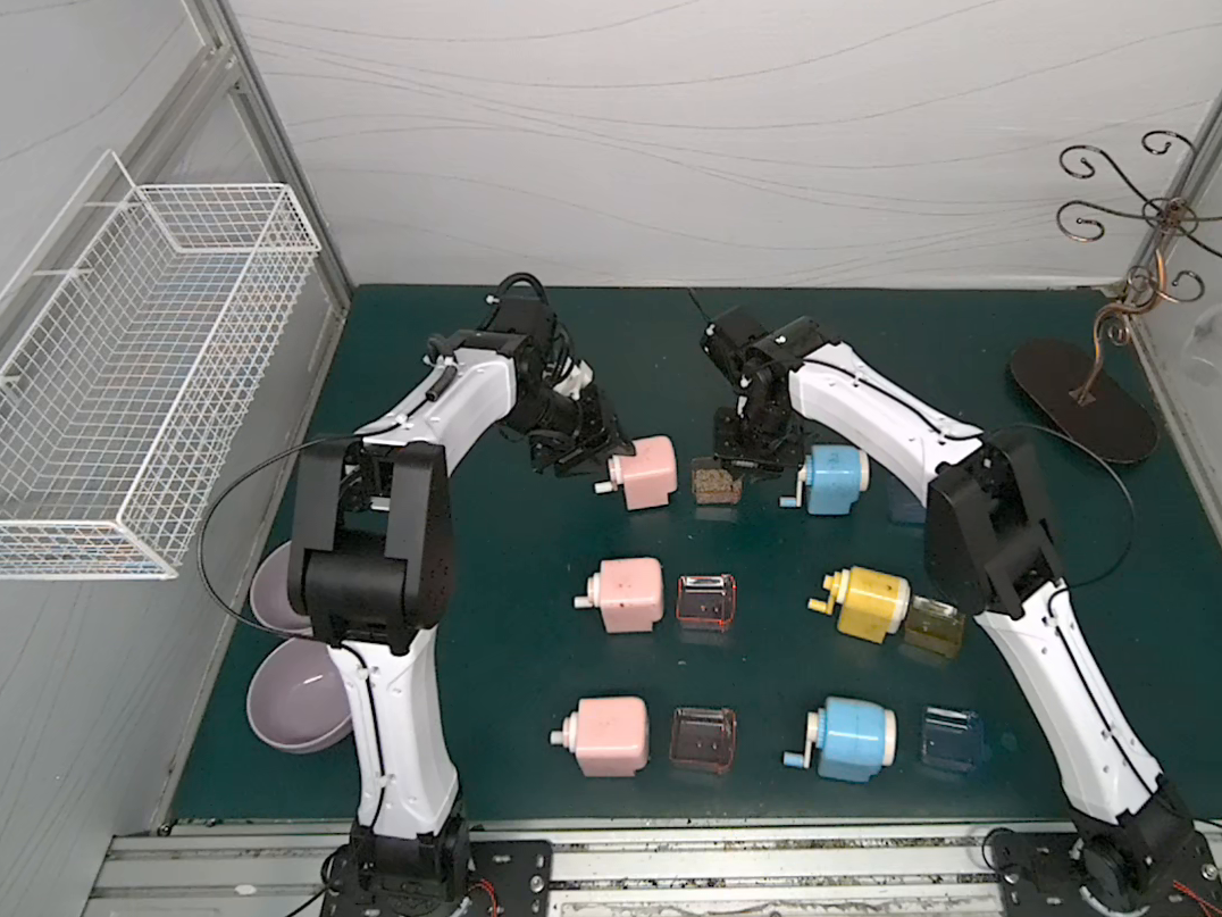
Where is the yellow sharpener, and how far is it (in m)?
(871, 606), 0.852 m
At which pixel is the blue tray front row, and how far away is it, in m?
(950, 739), 0.838 m
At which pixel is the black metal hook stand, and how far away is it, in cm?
(1101, 411), 107.7 cm
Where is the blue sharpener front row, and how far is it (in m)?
(850, 739), 0.759 m
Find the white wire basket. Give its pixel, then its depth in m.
(89, 406), 0.706 m
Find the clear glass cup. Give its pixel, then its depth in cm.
(1221, 339), 89.5 cm
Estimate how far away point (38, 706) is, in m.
0.691
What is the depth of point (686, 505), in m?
1.016
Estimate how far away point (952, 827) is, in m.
0.795
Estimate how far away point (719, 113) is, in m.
1.046
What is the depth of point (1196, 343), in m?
0.907
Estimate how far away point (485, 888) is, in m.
0.742
